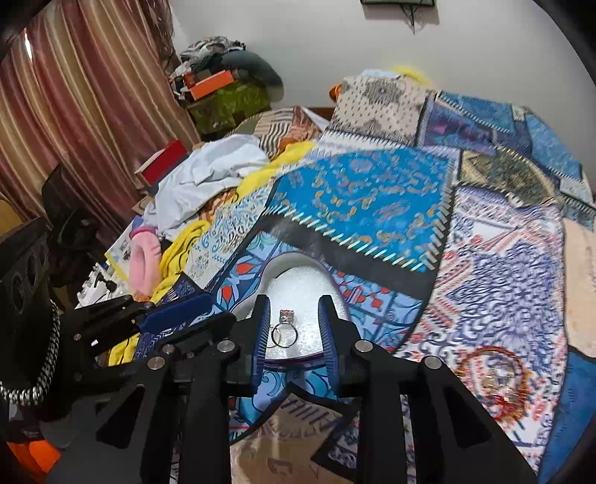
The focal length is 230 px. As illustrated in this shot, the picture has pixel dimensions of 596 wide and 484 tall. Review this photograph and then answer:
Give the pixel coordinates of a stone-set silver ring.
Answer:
(285,330)

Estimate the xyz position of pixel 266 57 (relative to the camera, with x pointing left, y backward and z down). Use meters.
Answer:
(0.175, -1.243, -1.363)

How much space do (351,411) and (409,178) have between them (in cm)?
27.8

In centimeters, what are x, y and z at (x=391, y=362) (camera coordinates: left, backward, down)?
(-3.6, -6.8, 4.1)

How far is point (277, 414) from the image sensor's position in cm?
14.3

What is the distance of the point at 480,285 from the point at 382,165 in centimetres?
22.5

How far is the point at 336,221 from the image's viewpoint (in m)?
0.257

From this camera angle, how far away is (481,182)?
258 mm

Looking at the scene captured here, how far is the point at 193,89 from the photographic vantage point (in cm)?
110.1

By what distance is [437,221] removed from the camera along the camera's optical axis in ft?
0.701

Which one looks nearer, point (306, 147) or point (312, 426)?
point (312, 426)

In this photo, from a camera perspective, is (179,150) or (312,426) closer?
(312,426)

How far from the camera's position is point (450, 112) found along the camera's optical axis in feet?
1.337

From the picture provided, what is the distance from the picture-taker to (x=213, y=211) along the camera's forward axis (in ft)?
2.120

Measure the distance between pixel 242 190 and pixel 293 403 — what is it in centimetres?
39.4

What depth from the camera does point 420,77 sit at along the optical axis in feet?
2.913

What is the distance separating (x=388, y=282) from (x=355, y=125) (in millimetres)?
436

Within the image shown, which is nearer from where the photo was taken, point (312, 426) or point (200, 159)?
point (312, 426)
